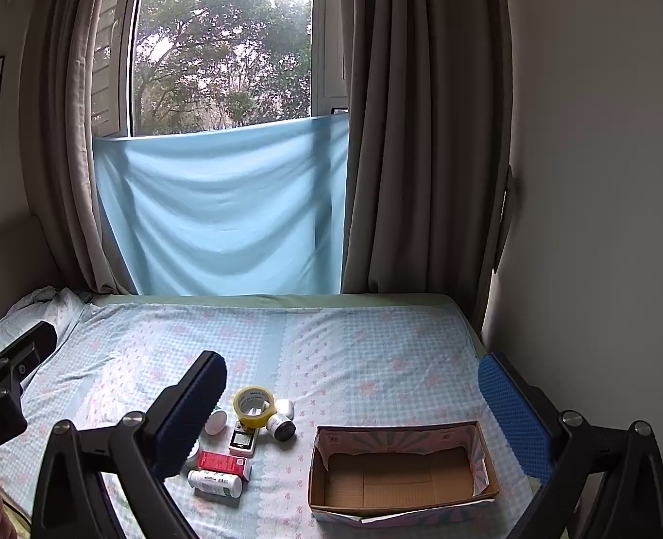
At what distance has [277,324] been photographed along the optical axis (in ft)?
3.076

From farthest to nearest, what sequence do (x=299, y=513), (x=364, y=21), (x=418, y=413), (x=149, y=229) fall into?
(x=149, y=229) → (x=364, y=21) → (x=418, y=413) → (x=299, y=513)

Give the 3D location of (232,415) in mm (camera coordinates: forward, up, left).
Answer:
(639, -353, 245)

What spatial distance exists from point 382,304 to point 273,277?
1.751ft

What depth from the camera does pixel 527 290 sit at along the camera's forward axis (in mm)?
796

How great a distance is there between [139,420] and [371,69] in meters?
0.954

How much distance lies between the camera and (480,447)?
0.436m

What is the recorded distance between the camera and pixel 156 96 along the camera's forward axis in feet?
3.218

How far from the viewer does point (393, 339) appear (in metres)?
0.860

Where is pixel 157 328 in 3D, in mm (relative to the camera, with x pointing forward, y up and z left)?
(909, -206, 615)

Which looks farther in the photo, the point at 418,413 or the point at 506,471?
the point at 418,413

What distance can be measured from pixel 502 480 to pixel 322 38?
142.9cm

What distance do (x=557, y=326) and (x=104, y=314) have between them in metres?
1.580

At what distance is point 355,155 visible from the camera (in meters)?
0.905

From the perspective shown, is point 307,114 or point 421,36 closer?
point 421,36

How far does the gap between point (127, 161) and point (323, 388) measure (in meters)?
1.248

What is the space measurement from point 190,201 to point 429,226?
3.186 ft

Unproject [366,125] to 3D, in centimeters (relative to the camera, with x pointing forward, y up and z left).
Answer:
(83.2, 43.8, -10.1)

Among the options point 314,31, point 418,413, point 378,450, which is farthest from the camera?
point 314,31

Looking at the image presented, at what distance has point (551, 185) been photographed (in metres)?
0.638

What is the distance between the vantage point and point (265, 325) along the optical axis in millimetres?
936

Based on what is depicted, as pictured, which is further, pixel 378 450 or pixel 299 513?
pixel 378 450

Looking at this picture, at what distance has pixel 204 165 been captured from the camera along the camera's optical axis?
109.4 cm
